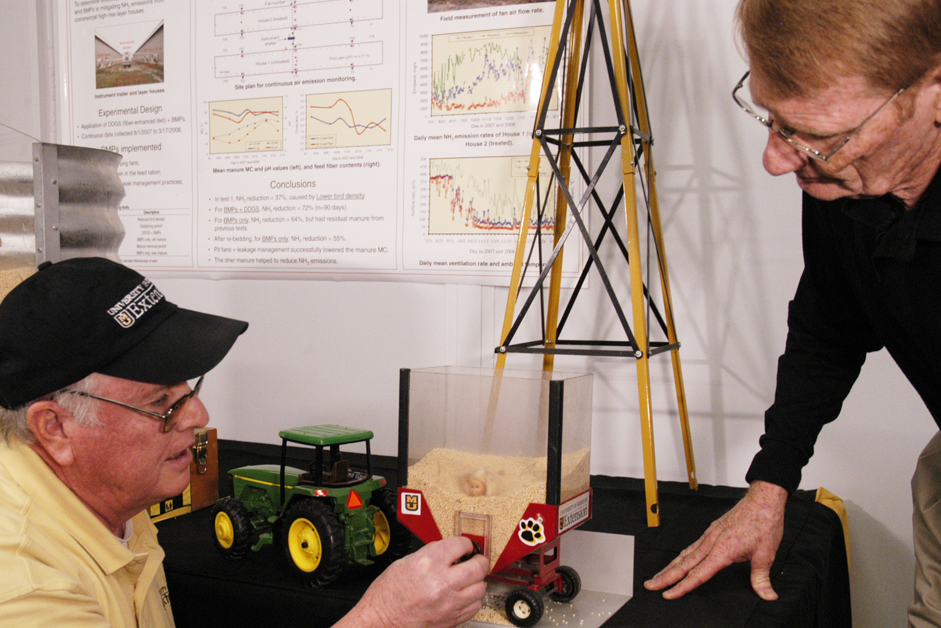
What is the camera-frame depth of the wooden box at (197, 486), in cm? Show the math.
Edges: (214, 428), (155, 523)
Actual size parallel to the image plane ≈ 26.2 cm
Apparent size = √((214 - 155)² + (523 - 428)²) = 112 px
Focal length ≈ 760 px
Depth = focal length × actual size / apparent size = 760 × 26.2 / 112 = 177.8 cm
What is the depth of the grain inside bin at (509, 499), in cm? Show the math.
Edges: (406, 485), (587, 487)
Actual size parallel to the image plane ≈ 28.1 cm
Apparent size = √((587 - 406)² + (487 - 485)²) = 181 px
Depth = focal length × actual size / apparent size = 760 × 28.1 / 181 = 118.0 cm
